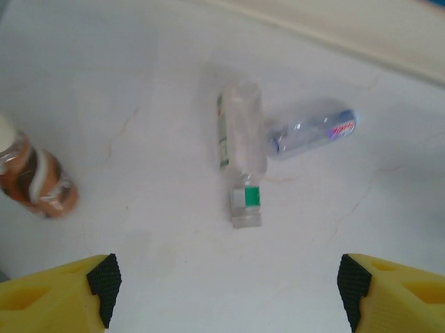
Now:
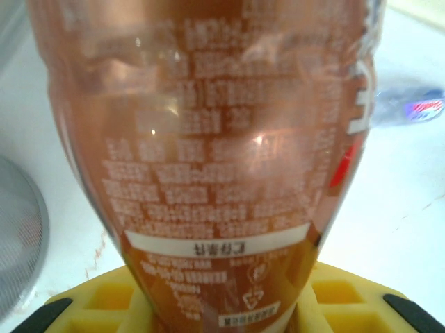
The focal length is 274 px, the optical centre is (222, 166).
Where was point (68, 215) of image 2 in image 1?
hidden
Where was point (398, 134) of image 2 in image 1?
[325, 150]
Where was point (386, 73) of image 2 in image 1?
[309, 98]
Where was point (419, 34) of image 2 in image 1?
[329, 59]
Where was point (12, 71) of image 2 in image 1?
out of view
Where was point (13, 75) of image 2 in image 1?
out of view
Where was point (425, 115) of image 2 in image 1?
[343, 135]
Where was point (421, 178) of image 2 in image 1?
[348, 184]
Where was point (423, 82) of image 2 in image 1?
[339, 101]
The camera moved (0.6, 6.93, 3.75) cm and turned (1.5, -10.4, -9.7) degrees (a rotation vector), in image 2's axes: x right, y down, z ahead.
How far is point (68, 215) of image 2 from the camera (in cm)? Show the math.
Same point in image 1: hidden, so can't triangulate
Depth by eye: about 30.9 cm
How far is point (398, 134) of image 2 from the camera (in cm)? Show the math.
Same point in image 1: (325, 150)
Lens distortion: small
Corrected for the turn = (325, 150) rotated by (-1.5, 10.4, 9.7) degrees = (387, 180)
Parallax in y = 180 - 134 = 46 px
Pixels from centre = 180 - 166 = 14 px
Depth = (focal length * move down - pixels from centre * move ahead) / parallax = (274 * 6.93 - 14 * 3.75) / 46 = (1898.82 - 52.5) / 46 = 1846.32 / 46 = 40.1 cm
